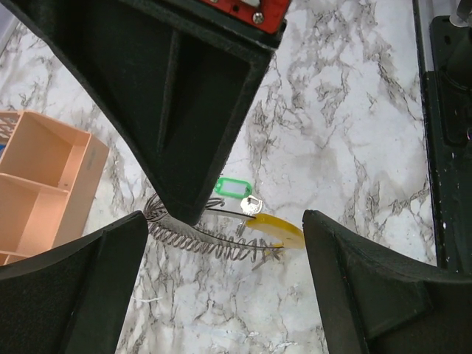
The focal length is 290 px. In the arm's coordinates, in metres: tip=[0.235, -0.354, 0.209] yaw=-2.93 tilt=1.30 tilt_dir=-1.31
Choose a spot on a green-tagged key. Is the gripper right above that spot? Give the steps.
Green-tagged key: pixel (228, 187)
Going straight down, the gripper lands at: (224, 216)
Offset right in the image ≈ -0.036 m
Offset up in the image ≈ 0.096 m
Image right, in the arm's axes = (cos(yaw), sin(yaw)) = (cos(-2.93), sin(-2.93)) = (-0.978, -0.210)
Image up, in the arm's axes = (-sin(yaw), cos(yaw)) = (0.210, -0.978)
Move = offset right × image right + offset up × image up = -0.036 × (-0.978, -0.210) + 0.096 × (0.210, -0.978) = (0.055, -0.086) m
Target = tip + move = (0.235, -0.354) + (0.055, -0.086) = (0.290, -0.440) m
Distance to move = √(0.055² + (-0.086)²) = 0.102 m
Lined up (within 0.02 m)? 0.102 ≥ 0.02, so no
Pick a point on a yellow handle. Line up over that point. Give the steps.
Yellow handle: pixel (276, 225)
Going straight down, the gripper lands at: (224, 216)
Offset right in the image ≈ 0.025 m
Offset up in the image ≈ 0.005 m (as if seen from straight overhead; perspective puts the point's pixel below the landing spot)
Image right, in the arm's axes = (cos(yaw), sin(yaw)) = (cos(-2.93), sin(-2.93)) = (-0.978, -0.210)
Image up, in the arm's axes = (-sin(yaw), cos(yaw)) = (0.210, -0.978)
Move = offset right × image right + offset up × image up = 0.025 × (-0.978, -0.210) + 0.005 × (0.210, -0.978) = (-0.023, -0.010) m
Target = tip + move = (0.235, -0.354) + (-0.023, -0.010) = (0.212, -0.364) m
Distance to move = √((-0.023)² + (-0.010)²) = 0.025 m
Lined up before moving (within 0.02 m)? 0.025 ≥ 0.02, so no
